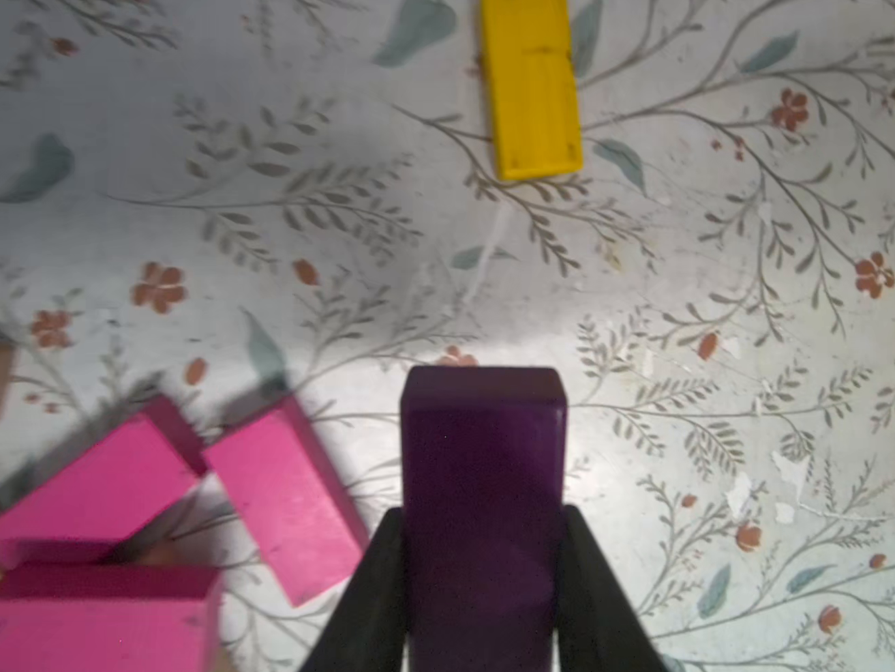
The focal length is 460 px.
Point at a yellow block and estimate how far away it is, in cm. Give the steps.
Position in the image: (525, 8)
Edge pixels: (488, 83), (573, 75)
Apparent span = sqrt((573 - 488)^2 + (83 - 75)^2) = 85 px
Real span: about 2.9 cm
Distance from the camera = focal length * real span / apparent span = 460 * 2.9 / 85 = 15.7 cm
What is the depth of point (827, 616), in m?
0.200
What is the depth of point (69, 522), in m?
0.142
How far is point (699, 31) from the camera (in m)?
0.174
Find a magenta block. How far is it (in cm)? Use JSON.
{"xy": [270, 463], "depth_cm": 14.9}
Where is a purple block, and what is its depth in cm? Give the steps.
Position in the image: (484, 420)
Edge pixels: (403, 523), (562, 523)
Apparent span = 562 - 403 = 159 px
Real span: about 2.5 cm
Distance from the camera = focal length * real span / apparent span = 460 * 2.5 / 159 = 7.2 cm
